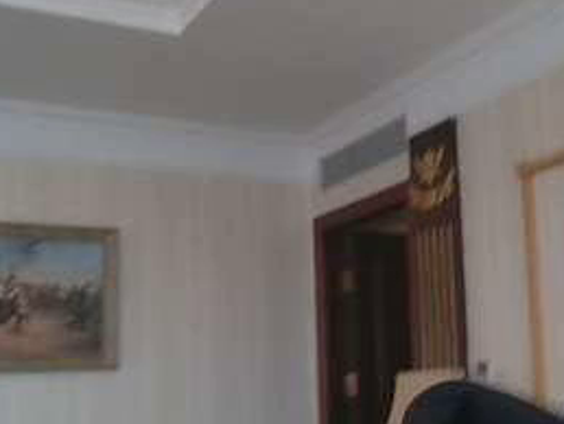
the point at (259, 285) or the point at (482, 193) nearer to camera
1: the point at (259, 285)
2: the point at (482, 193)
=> 2
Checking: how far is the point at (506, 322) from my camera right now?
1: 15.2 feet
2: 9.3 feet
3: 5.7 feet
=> 2
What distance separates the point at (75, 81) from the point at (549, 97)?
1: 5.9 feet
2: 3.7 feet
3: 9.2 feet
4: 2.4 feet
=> 1
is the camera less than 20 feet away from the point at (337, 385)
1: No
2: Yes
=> 2
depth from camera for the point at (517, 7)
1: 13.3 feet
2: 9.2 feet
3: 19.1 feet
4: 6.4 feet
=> 2
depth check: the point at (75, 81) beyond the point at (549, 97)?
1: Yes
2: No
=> 1
